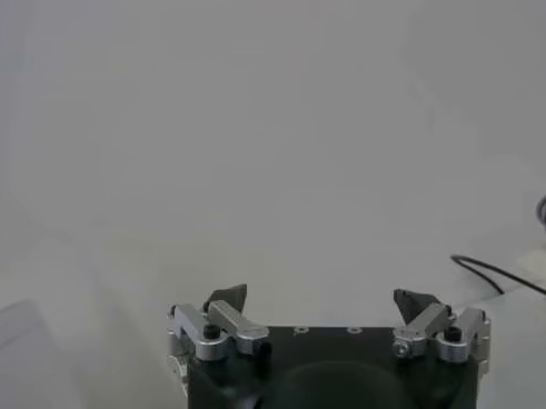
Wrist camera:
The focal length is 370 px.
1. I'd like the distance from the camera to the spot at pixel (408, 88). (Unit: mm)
602 mm
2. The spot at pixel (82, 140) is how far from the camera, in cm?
69 cm
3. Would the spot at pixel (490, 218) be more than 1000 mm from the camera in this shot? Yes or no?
no
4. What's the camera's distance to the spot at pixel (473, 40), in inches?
23 in
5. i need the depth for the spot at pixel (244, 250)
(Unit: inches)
27 in
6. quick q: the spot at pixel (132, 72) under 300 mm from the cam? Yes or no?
no
